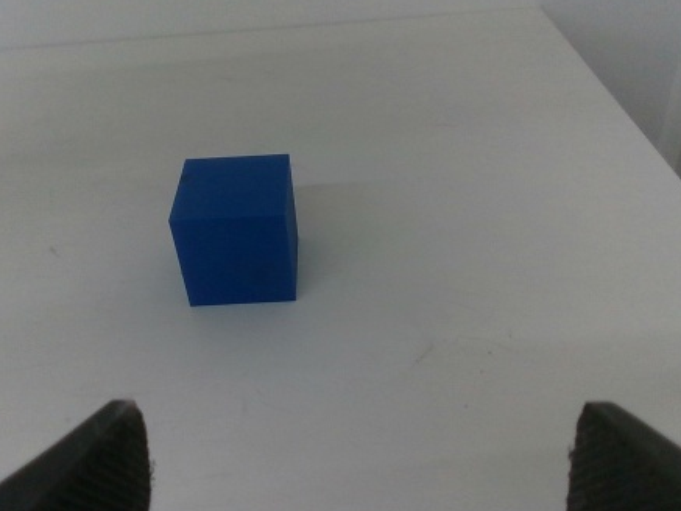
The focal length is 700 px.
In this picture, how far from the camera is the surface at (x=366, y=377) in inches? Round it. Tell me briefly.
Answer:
In camera coordinates, the surface at (x=366, y=377) has a depth of 12 inches.
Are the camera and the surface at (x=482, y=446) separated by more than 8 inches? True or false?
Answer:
True.
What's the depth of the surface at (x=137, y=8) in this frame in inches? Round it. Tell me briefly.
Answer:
The range from the camera to the surface at (x=137, y=8) is 23 inches.
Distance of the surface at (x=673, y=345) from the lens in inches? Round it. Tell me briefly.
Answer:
The camera sees the surface at (x=673, y=345) at a depth of 12 inches.
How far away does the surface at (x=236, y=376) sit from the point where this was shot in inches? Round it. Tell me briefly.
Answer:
The distance between the lens and the surface at (x=236, y=376) is 12 inches.
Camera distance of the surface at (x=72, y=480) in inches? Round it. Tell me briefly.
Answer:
The z-distance from the camera to the surface at (x=72, y=480) is 3 inches.
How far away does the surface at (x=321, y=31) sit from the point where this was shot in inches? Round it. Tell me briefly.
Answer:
The distance from the camera to the surface at (x=321, y=31) is 24 inches.
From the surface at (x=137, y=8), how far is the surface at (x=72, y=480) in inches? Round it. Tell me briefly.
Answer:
The surface at (x=72, y=480) lies at a distance from the surface at (x=137, y=8) of about 22 inches.
